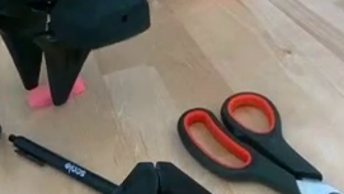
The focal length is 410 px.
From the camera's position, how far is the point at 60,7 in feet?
0.900

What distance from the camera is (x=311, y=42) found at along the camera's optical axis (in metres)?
0.377

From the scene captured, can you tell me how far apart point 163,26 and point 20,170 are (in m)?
0.209

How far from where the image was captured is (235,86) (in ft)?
1.122

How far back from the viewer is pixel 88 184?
27.4cm

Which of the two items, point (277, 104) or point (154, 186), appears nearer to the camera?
point (154, 186)

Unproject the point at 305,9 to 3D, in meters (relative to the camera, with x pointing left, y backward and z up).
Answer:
(-0.126, -0.417, 0.084)

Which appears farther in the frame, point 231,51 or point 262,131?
point 231,51

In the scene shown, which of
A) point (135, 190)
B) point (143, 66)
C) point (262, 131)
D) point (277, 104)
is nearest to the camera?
point (135, 190)

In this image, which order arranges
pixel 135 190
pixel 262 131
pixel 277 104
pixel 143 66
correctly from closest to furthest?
pixel 135 190
pixel 262 131
pixel 277 104
pixel 143 66

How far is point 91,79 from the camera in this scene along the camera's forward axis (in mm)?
369

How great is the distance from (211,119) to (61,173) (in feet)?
0.377

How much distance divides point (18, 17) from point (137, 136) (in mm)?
126

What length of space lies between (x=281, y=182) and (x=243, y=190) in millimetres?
23

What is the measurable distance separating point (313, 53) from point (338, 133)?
0.092 meters

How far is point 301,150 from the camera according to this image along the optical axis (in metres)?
0.286

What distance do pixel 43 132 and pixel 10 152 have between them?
31 mm

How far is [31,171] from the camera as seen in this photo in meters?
0.291

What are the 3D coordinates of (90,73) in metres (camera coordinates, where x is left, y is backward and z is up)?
(0.076, -0.376, 0.022)

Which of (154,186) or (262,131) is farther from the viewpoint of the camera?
(262,131)

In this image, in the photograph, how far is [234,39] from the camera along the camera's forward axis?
393 millimetres

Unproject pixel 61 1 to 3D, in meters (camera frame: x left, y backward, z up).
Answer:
(0.076, -0.278, 0.066)

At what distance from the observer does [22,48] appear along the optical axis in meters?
0.337
